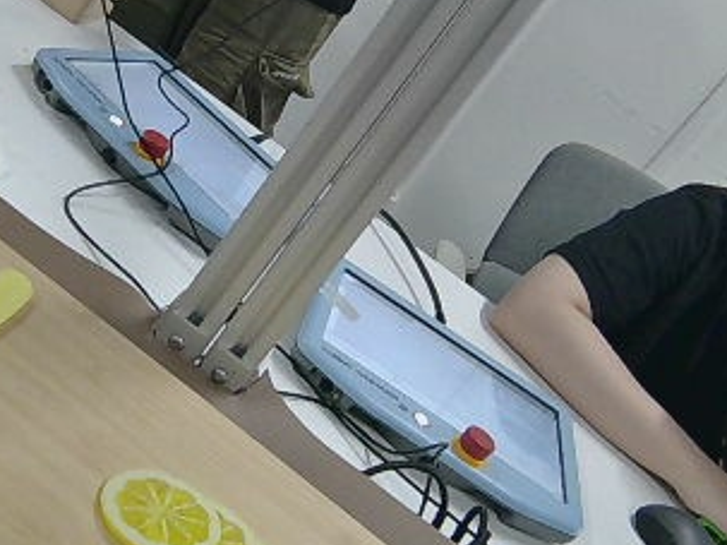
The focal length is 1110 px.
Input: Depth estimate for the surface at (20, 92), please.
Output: 41.1 in
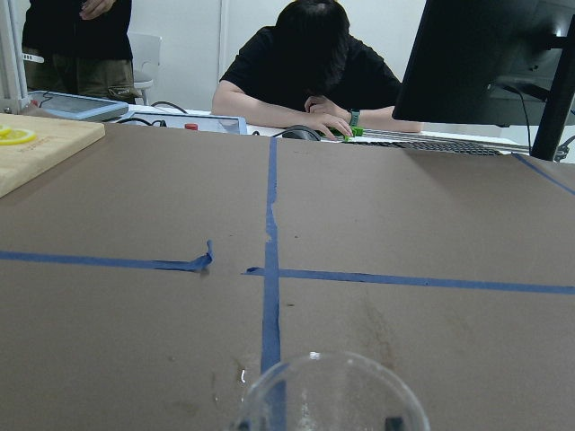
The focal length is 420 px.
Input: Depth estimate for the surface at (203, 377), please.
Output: 8.1 in
